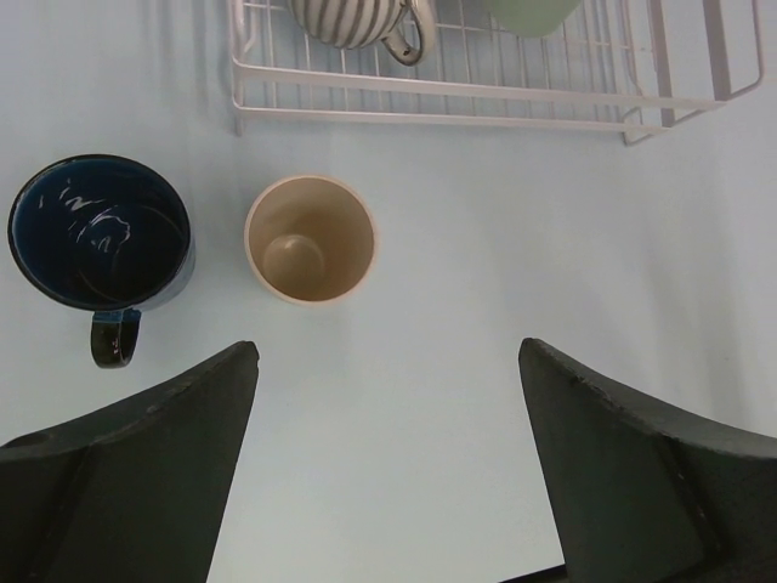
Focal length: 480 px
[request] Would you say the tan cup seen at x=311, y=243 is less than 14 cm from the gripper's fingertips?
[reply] No
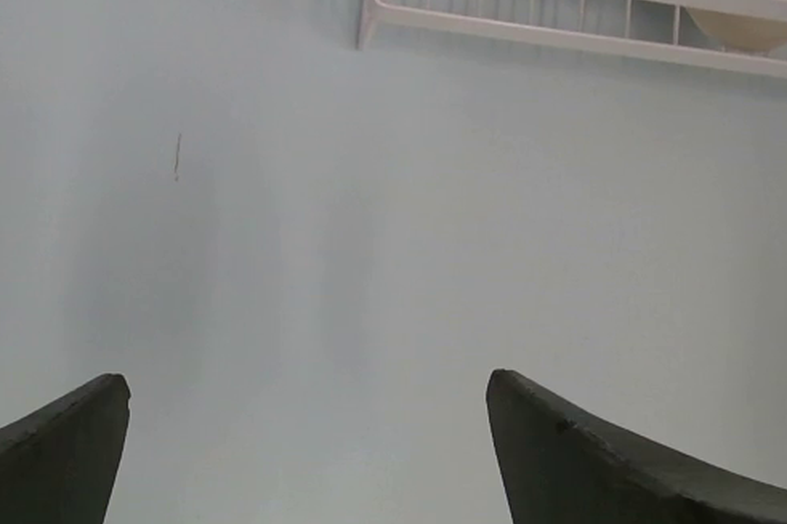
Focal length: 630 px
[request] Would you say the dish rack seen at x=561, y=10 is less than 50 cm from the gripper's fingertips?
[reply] Yes
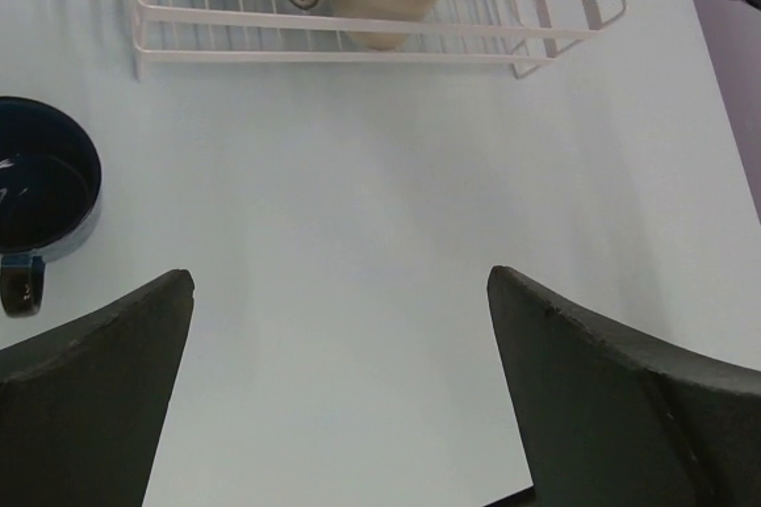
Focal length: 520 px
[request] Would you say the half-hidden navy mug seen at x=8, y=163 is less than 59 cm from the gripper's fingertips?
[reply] Yes
